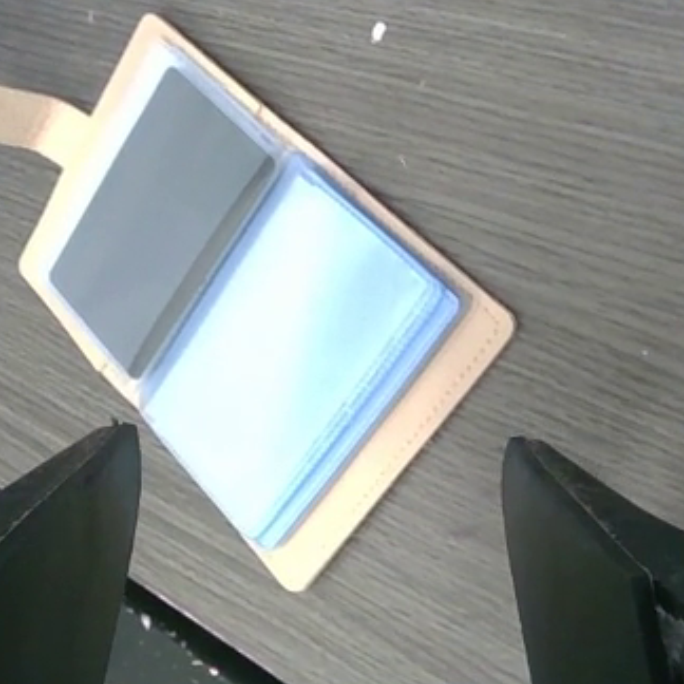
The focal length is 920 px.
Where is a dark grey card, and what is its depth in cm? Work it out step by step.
Pixel: (184, 184)
Edges: (90, 330), (226, 114)
Size in pixels = √((226 - 90)² + (330 - 114)²) = 255 px
Real size ≈ 8.4 cm
Distance from the camera = focal length · real size / size in pixels = 920 · 8.4 / 255 = 30.3 cm
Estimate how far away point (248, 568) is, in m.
0.283
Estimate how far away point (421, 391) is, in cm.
24.5
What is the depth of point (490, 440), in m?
0.240
